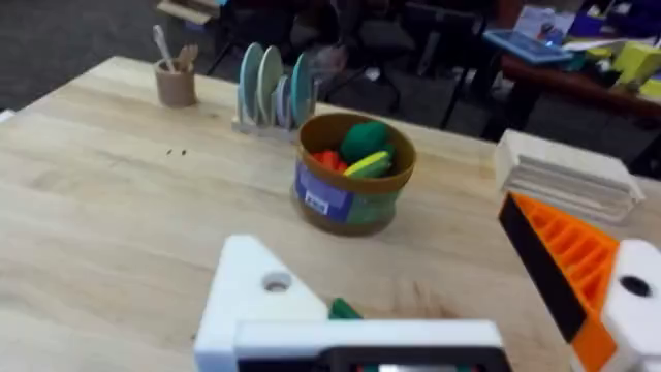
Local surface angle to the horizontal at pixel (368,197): 84°
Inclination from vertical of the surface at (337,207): 4°
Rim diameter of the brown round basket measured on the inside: 0.132 m
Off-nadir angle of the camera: 51°
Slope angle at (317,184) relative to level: 86°
